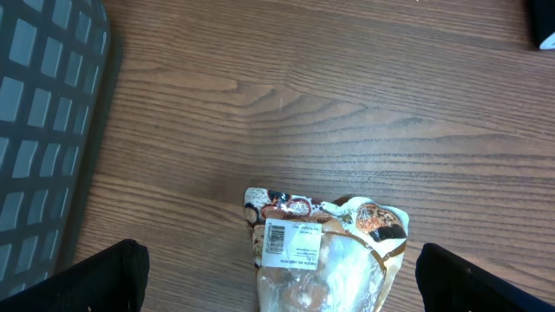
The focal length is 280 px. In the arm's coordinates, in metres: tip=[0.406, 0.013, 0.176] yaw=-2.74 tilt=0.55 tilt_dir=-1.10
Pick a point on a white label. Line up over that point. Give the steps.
White label: at (291, 237)
Where the gripper would land: (285, 211)
Gap right in the picture ~ 0.006 m
Gap up in the picture ~ -0.022 m
Picture right, in the arm's axes = (cos(yaw), sin(yaw)) = (cos(-2.74), sin(-2.74)) = (-0.920, -0.391)
Picture up, in the arm's axes = (-sin(yaw), cos(yaw)) = (0.391, -0.920)
Move = gap right * picture right + gap up * picture up = 0.006 * (-0.920, -0.391) + (-0.022) * (0.391, -0.920) = (-0.014, 0.018) m
Goal = tip + move = (0.406, 0.013) + (-0.014, 0.018) = (0.392, 0.031) m
Distance to move = sqrt((-0.014)**2 + 0.018**2) = 0.023 m
Lined up to begin with (within 0.02 m)? 0.023 >= 0.02, so no
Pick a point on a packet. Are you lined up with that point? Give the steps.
Packet: at (328, 246)
Where the gripper would land: (285, 211)
Gap right in the picture ~ 0.038 m
Gap up in the picture ~ -0.030 m
Picture right, in the arm's axes = (cos(yaw), sin(yaw)) = (cos(-2.74), sin(-2.74)) = (-0.920, -0.391)
Picture up, in the arm's axes = (-sin(yaw), cos(yaw)) = (0.391, -0.920)
Move = gap right * picture right + gap up * picture up = 0.038 * (-0.920, -0.391) + (-0.030) * (0.391, -0.920) = (-0.047, 0.013) m
Goal = tip + move = (0.406, 0.013) + (-0.047, 0.013) = (0.359, 0.026) m
Distance to move = sqrt((-0.047)**2 + 0.013**2) = 0.049 m
Lined up (within 0.02 m)? 0.049 >= 0.02, so no
